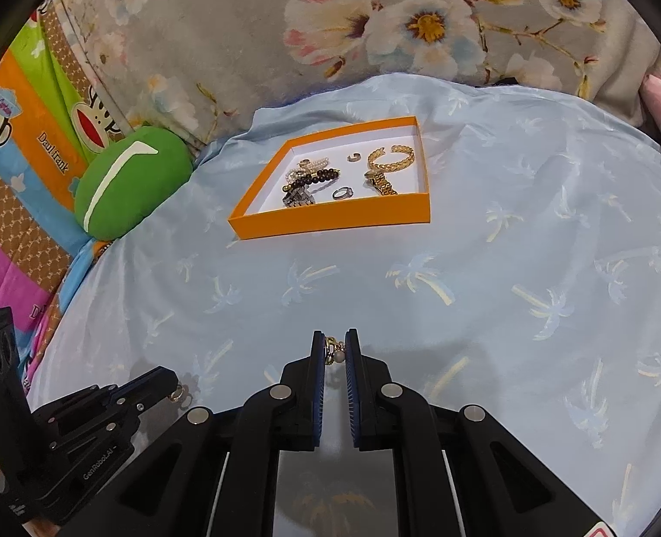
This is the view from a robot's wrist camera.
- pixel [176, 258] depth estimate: 0.32 m
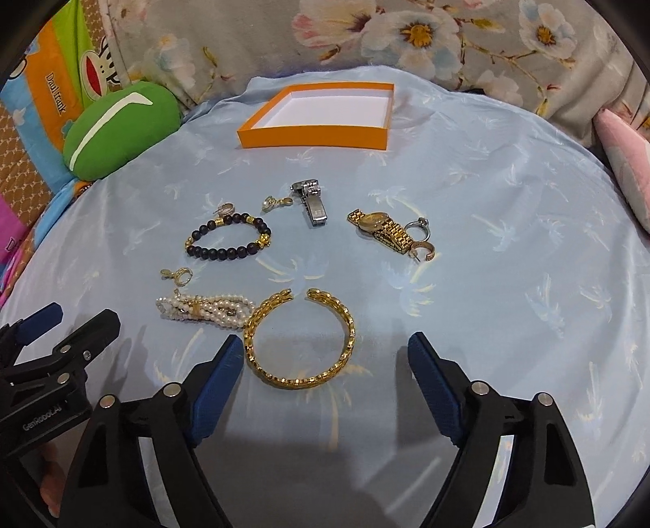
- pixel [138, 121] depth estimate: 0.40 m
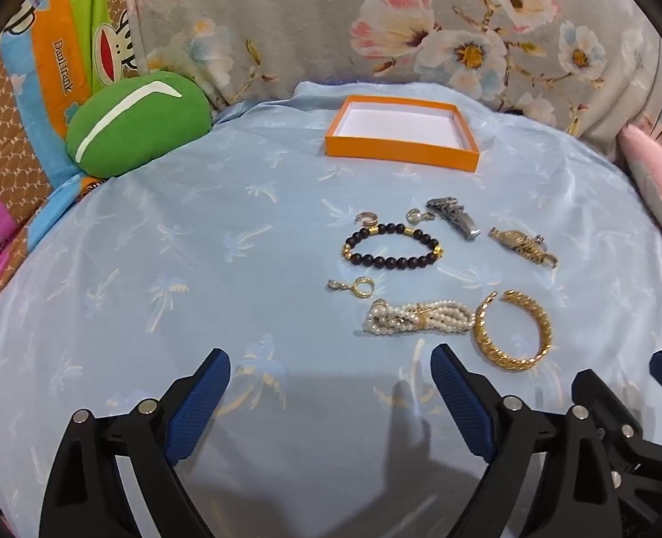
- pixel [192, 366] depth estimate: 0.14 m
